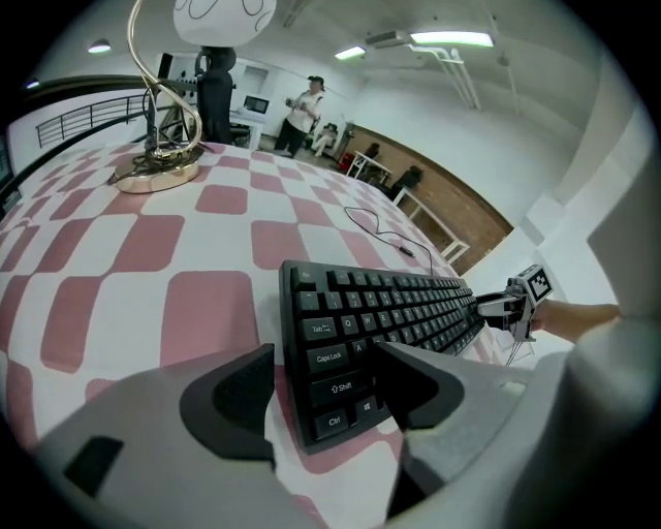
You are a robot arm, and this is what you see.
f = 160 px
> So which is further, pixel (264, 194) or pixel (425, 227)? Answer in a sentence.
Pixel (425, 227) is deeper.
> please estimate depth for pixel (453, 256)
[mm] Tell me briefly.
2219 mm or so.
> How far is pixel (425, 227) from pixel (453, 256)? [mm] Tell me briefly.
Roughly 826 mm.
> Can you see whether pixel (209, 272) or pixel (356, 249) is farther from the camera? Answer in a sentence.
My answer is pixel (356, 249).
